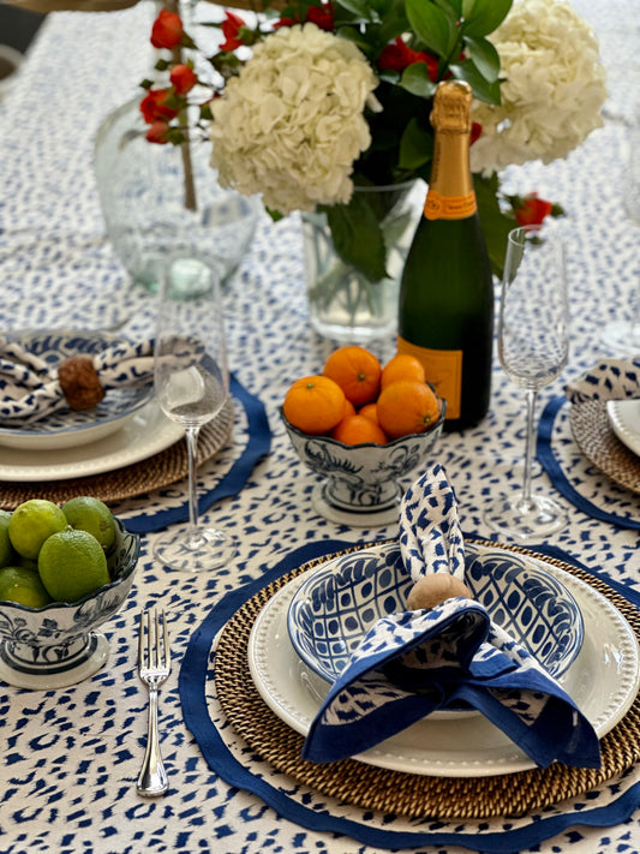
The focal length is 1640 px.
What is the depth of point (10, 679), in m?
1.156
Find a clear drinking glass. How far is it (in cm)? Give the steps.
Location: (532, 362)
Endpoints: (525, 537), (537, 230)
Apparent size = √((537 - 525)² + (537 - 230)²) = 307 px
Physical size ≈ 23.9 cm
Distance from the camera = focal length · physical size / apparent size = 1640 · 23.9 / 307 = 127.7 cm
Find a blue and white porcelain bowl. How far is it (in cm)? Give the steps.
Location: (388, 589)
Endpoints: (289, 605), (575, 605)
Apparent size = 575 - 289 = 286 px
Physical size ≈ 20.2 cm
Distance from the camera = focal length · physical size / apparent size = 1640 · 20.2 / 286 = 115.8 cm
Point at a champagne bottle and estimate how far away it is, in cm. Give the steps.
Location: (450, 273)
Endpoints: (446, 81), (453, 427)
Apparent size = √((453 - 446)² + (427 - 81)²) = 346 px
Physical size ≈ 30.7 cm
Distance from the camera = focal length · physical size / apparent size = 1640 · 30.7 / 346 = 145.5 cm
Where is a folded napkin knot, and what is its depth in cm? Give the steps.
Location: (444, 661)
Endpoints: (401, 509), (538, 764)
Apparent size = √((538 - 401)² + (764 - 509)²) = 289 px
Physical size ≈ 18.4 cm
Distance from the camera = focal length · physical size / apparent size = 1640 · 18.4 / 289 = 104.4 cm
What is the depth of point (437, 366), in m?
1.437
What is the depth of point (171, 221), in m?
1.723
